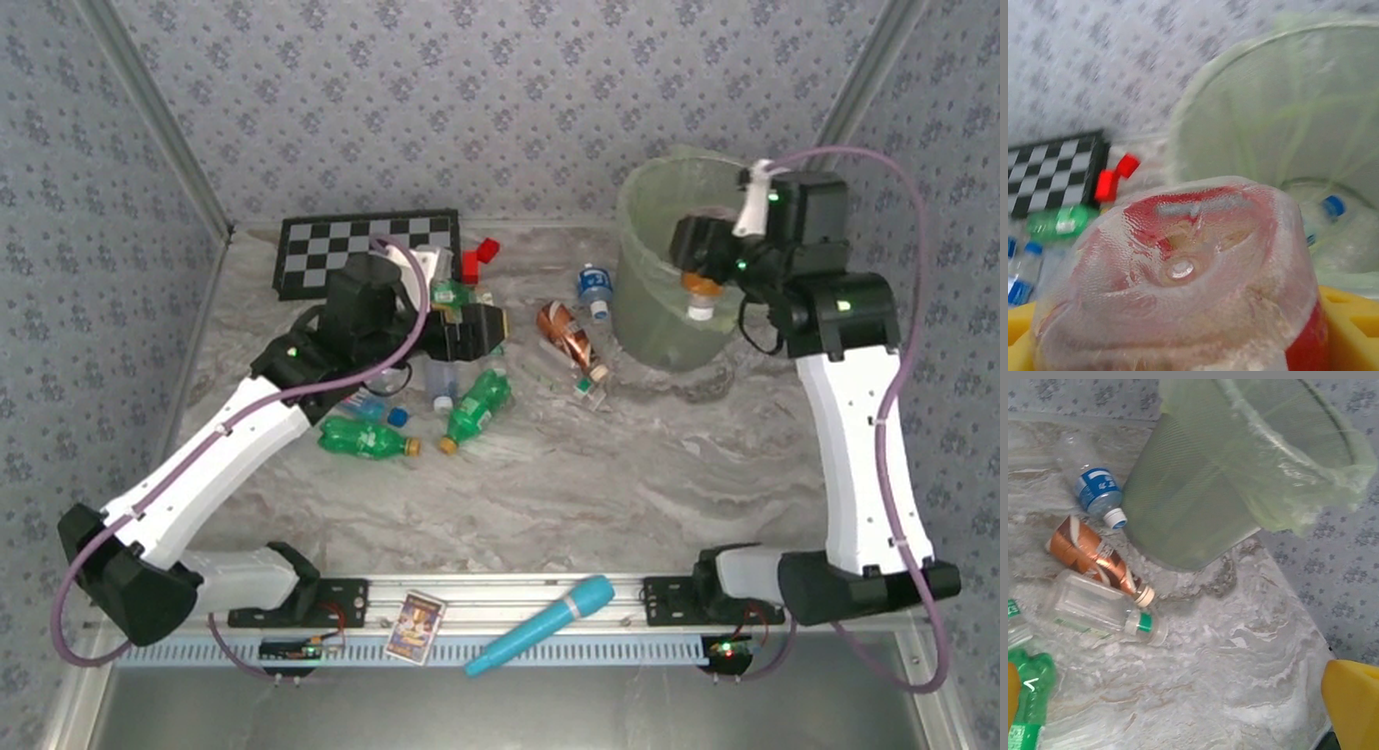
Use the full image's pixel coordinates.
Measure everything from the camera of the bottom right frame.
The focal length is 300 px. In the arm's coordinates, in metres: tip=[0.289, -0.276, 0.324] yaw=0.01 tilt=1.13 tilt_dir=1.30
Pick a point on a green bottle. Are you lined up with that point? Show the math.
Green bottle: at (1030, 707)
Where the gripper would land if lowered vertically: (1031, 738)
Gap right in the image ≈ -0.007 m
Gap up in the image ≈ 0.025 m
Image right, in the arm's axes = (cos(yaw), sin(yaw)) = (cos(0.01), sin(0.01)) = (1.000, 0.010)
Image up, in the arm's axes = (-sin(yaw), cos(yaw)) = (-0.010, 1.000)
Move = gap right × image right + gap up × image up = -0.007 × (1.000, 0.010) + 0.025 × (-0.010, 1.000) = (-0.007, 0.025) m
Target = tip + move = (0.289, -0.276) + (-0.007, 0.025) = (0.282, -0.251) m
Length of the move = √((-0.007)² + 0.025²) = 0.026 m
Lined up (within 0.02 m)? 0.026 ≥ 0.02, so no
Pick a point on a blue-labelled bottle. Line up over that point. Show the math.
Blue-labelled bottle: at (1098, 491)
Where the gripper would land if lowered vertically: (1031, 738)
Gap right in the image ≈ 0.016 m
Gap up in the image ≈ 0.321 m
Image right, in the arm's axes = (cos(yaw), sin(yaw)) = (cos(0.01), sin(0.01)) = (1.000, 0.010)
Image up, in the arm's axes = (-sin(yaw), cos(yaw)) = (-0.010, 1.000)
Move = gap right × image right + gap up × image up = 0.016 × (1.000, 0.010) + 0.321 × (-0.010, 1.000) = (0.013, 0.321) m
Target = tip + move = (0.289, -0.276) + (0.013, 0.321) = (0.302, 0.045) m
Length of the move = √(0.013² + 0.321²) = 0.321 m
Lined up before the move (within 0.02 m)? 0.321 ≥ 0.02, so no
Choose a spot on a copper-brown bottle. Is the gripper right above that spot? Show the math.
Copper-brown bottle: at (1087, 550)
Where the gripper would land if lowered vertically: (1031, 738)
Gap right in the image ≈ 0.017 m
Gap up in the image ≈ 0.215 m
Image right, in the arm's axes = (cos(yaw), sin(yaw)) = (cos(0.01), sin(0.01)) = (1.000, 0.010)
Image up, in the arm's axes = (-sin(yaw), cos(yaw)) = (-0.010, 1.000)
Move = gap right × image right + gap up × image up = 0.017 × (1.000, 0.010) + 0.215 × (-0.010, 1.000) = (0.015, 0.215) m
Target = tip + move = (0.289, -0.276) + (0.015, 0.215) = (0.304, -0.061) m
Length of the move = √(0.015² + 0.215²) = 0.216 m
Lined up (within 0.02 m)? 0.216 ≥ 0.02, so no
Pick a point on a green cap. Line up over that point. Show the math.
Green cap: at (1144, 622)
Where the gripper would land if lowered vertically: (1031, 738)
Gap right in the image ≈ 0.112 m
Gap up in the image ≈ 0.141 m
Image right, in the arm's axes = (cos(yaw), sin(yaw)) = (cos(0.01), sin(0.01)) = (1.000, 0.010)
Image up, in the arm's axes = (-sin(yaw), cos(yaw)) = (-0.010, 1.000)
Move = gap right × image right + gap up × image up = 0.112 × (1.000, 0.010) + 0.141 × (-0.010, 1.000) = (0.111, 0.142) m
Target = tip + move = (0.289, -0.276) + (0.111, 0.142) = (0.400, -0.134) m
Length of the move = √(0.111² + 0.142²) = 0.180 m
Lined up before the move (within 0.02 m)? 0.180 ≥ 0.02, so no
